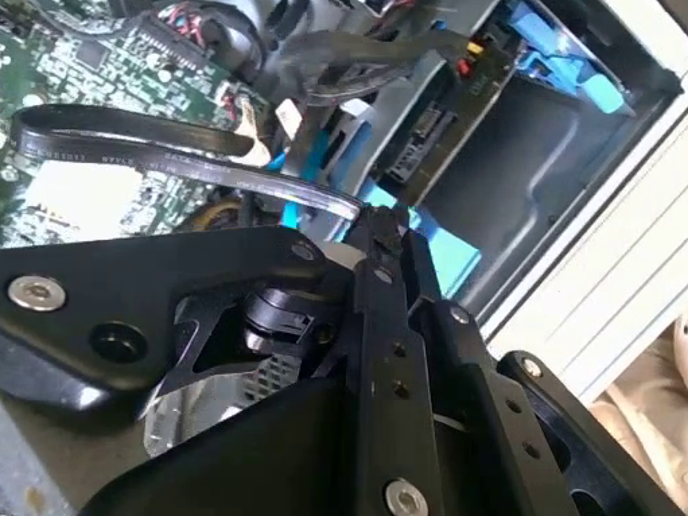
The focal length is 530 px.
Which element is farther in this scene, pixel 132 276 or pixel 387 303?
pixel 387 303

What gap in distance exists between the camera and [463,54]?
16.3 centimetres

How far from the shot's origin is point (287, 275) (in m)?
0.102

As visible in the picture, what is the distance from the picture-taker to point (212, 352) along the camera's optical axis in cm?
10.1

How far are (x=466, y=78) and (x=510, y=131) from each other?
3.68 inches

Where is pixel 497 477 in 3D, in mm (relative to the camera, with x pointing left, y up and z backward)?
(-22, -32, -75)

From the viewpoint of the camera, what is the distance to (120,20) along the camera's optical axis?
264mm

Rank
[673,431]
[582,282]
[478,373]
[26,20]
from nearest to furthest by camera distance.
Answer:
[478,373] < [26,20] < [582,282] < [673,431]

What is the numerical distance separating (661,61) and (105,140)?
16.3 cm

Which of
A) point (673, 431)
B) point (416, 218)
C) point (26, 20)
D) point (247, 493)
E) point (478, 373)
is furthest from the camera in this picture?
point (673, 431)

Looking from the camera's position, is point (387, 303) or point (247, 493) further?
point (387, 303)

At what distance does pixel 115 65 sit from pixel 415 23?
15.5cm

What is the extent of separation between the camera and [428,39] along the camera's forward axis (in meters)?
0.150

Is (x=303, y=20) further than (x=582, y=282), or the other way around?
(x=582, y=282)

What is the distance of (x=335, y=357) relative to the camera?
0.317 feet

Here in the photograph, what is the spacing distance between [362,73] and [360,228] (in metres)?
0.067

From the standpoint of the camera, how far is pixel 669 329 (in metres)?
0.736

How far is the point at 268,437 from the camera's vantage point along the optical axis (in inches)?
2.86

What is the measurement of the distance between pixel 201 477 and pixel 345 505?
17mm

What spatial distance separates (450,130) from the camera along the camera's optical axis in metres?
0.180

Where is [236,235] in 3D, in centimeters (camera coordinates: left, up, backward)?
(2.1, 0.4, -10.6)

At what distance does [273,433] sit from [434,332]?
5.2 centimetres

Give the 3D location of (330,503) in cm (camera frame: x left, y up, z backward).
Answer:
(0.2, -3.1, -6.7)
